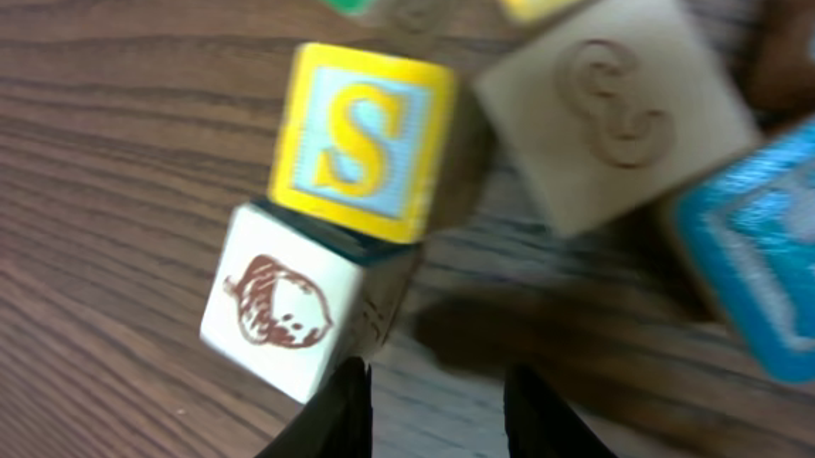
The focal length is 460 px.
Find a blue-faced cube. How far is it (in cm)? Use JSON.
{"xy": [788, 226], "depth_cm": 6.3}
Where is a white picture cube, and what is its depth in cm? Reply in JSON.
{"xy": [615, 109], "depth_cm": 6.9}
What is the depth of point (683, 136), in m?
0.066
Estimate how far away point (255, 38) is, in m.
0.121
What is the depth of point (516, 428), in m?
0.083
